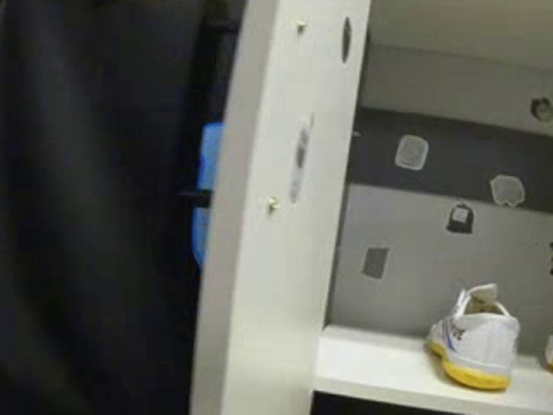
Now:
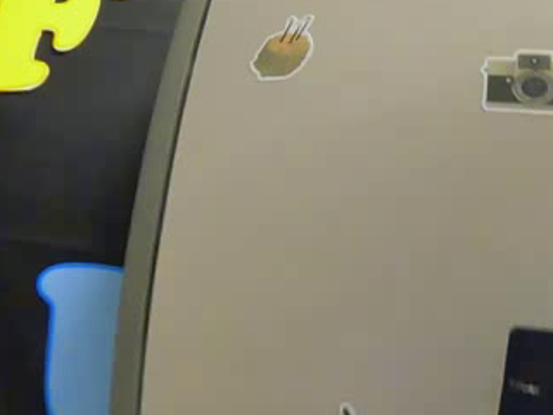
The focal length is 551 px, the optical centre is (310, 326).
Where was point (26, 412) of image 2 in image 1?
[174, 271]
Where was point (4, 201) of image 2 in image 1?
[159, 83]
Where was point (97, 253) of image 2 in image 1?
hidden
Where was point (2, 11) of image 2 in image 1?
out of view
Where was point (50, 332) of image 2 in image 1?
[201, 189]
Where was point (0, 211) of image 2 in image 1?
[156, 91]
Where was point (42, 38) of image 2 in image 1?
out of view
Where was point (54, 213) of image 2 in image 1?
[205, 92]
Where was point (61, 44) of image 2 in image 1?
out of view
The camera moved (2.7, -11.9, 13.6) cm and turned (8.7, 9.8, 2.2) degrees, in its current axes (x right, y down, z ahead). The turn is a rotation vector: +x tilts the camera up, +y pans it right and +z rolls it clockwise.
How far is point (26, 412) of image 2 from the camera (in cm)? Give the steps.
Match in image 1: (174, 271)
Lens distortion: too large to triangulate
Depth by eye ≈ 67.9 cm
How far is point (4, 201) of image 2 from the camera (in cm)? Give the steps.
Match in image 1: (159, 83)
Lens distortion: too large to triangulate
Depth by eye ≈ 67.1 cm
